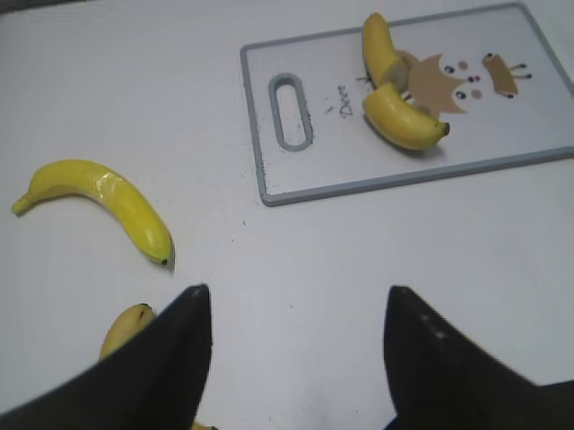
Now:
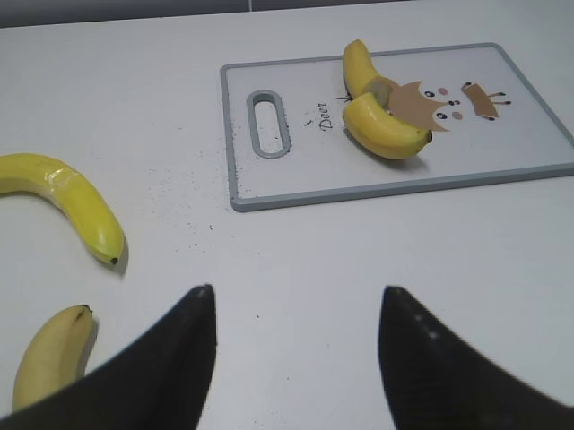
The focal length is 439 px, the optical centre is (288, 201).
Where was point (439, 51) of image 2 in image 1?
[461, 17]
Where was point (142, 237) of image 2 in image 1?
[185, 235]
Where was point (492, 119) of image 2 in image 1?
[511, 96]
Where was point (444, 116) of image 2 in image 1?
[463, 96]
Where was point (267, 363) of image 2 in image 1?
[302, 348]
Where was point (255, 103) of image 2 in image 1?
[276, 88]
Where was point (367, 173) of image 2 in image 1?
[386, 163]
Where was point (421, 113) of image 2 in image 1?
[440, 93]
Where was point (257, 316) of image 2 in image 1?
[291, 306]
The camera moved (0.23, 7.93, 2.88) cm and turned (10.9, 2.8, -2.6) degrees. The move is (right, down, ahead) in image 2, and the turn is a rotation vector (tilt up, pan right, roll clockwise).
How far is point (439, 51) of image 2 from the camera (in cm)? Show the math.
Match in image 1: (461, 17)
Lens distortion: small
Corrected for the turn = (461, 17) rotated by (-10.9, -2.8, 2.6) degrees = (434, 118)
Shift in y = 118 - 51 = 67 px
Pixels from centre = 118 - 201 = -83 px
Depth = (focal length * move down - pixels from centre * move ahead) / shift = (439 * 7.93 - (-83) * 2.88) / 67 = (3481.27 - (-239.04)) / 67 = 3720.31 / 67 = 55.5 cm
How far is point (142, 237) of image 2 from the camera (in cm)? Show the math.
Match in image 1: (185, 235)
Lens distortion: small
Corrected for the turn = (185, 235) rotated by (-10.9, -2.8, 2.6) degrees = (155, 317)
Shift in y = 317 - 237 = 80 px
Pixels from centre = 317 - 201 = 116 px
Depth = (focal length * move down - pixels from centre * move ahead) / shift = (439 * 7.93 - 116 * 2.88) / 80 = (3481.27 - 334.08) / 80 = 3147.19 / 80 = 39.3 cm
